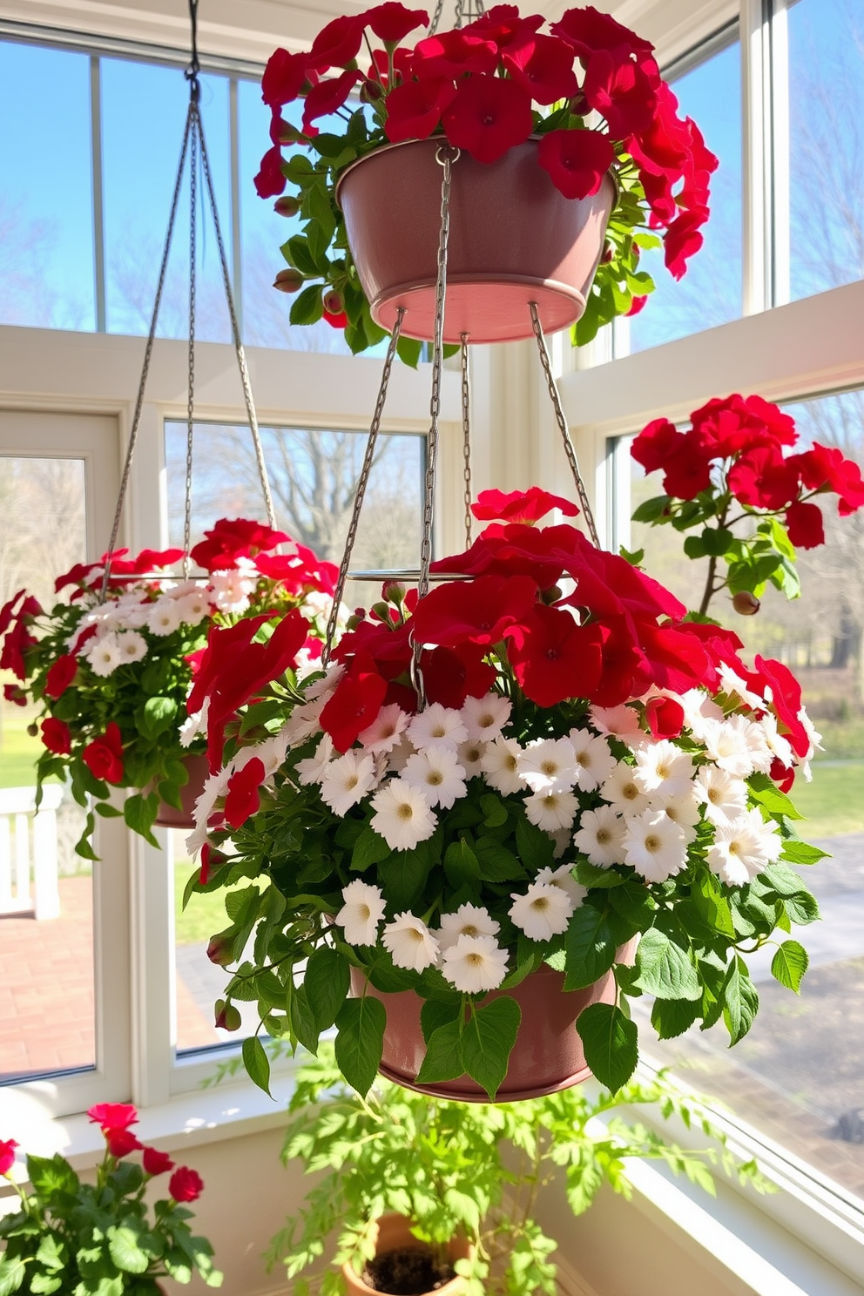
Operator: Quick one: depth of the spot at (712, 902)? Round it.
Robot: ~137 centimetres
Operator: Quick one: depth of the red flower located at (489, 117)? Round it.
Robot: ~150 centimetres
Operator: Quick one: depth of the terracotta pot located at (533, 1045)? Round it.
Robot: ~145 centimetres
